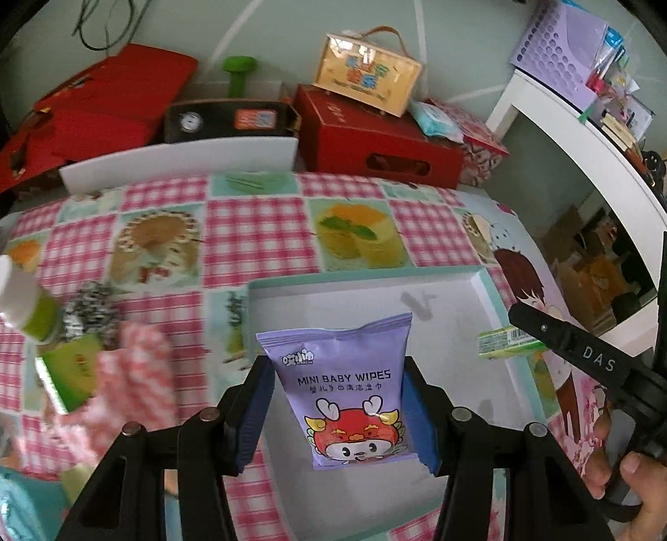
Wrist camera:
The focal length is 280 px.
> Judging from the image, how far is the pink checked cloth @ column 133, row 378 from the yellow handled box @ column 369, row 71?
Approx. 59.4 cm
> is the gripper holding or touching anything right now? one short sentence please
it has a small purple snack packet with a cartoon face between its jaws.
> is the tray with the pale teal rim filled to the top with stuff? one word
no
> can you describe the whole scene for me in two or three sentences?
a black two-jaw gripper reaches over a table with a pink and white checked, picture-printed covering, with a purple packet between its jaws above a white tray with a pale teal rim. red boxes, a small yellowish case with a handle and a red bag sit along the back, and a bottle and some crumpled pink material are on the left. on the right there's a white curved shelf with clutter on it, and a person's fingers show at the edge.
